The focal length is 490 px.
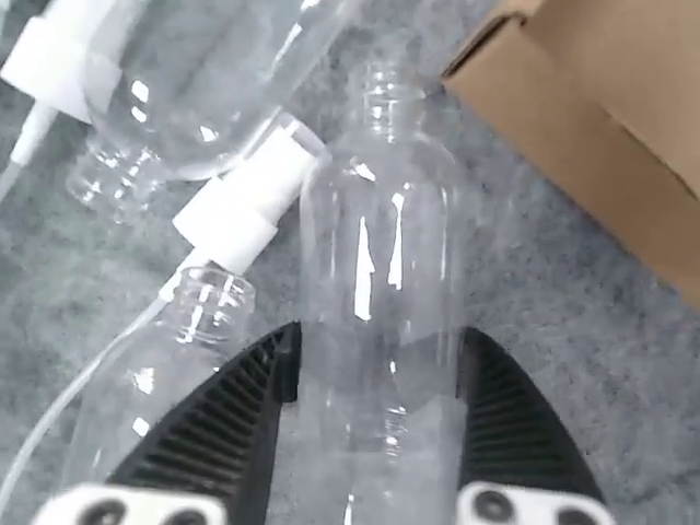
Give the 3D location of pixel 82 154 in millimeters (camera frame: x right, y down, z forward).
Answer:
(-76, -30, 137)

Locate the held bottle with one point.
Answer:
(383, 252)

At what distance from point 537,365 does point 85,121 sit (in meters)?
0.148

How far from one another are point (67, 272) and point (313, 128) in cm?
8.1

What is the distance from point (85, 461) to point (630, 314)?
169 mm

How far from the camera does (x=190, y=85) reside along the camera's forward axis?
0.438 feet

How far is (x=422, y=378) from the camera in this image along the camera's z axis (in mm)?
123

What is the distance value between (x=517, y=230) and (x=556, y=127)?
0.039 meters

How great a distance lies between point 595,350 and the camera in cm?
15.3

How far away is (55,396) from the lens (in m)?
0.144

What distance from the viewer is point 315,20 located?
0.438 ft

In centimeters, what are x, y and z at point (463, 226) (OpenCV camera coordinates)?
(3.1, -1.1, 14.5)

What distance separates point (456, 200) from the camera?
144 mm

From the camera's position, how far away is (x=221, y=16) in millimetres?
131

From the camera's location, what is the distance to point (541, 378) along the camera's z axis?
0.503 ft
